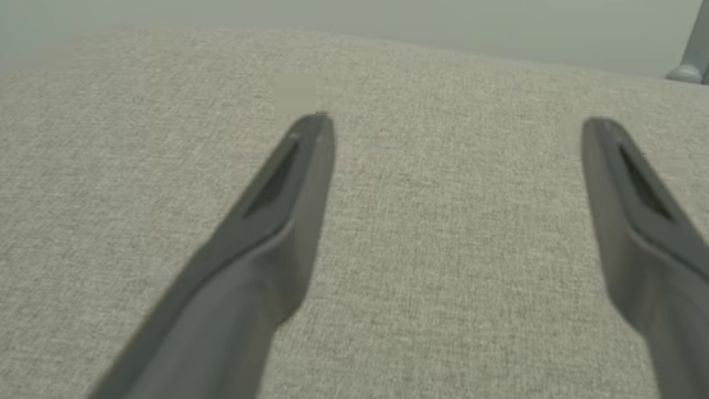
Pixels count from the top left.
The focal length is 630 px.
how far away is the surface at (645,12) from the camera in this shot
[cm] Round it.
62cm
camera to the surface at (478,79) distance pls
[cm] Round it.
36cm
what is distance of the surface at (592,340) to the camera
[cm] Round it.
22cm
Measure the surface at (381,69) to the surface at (478,79), straight line. [cm] Round it.
6cm
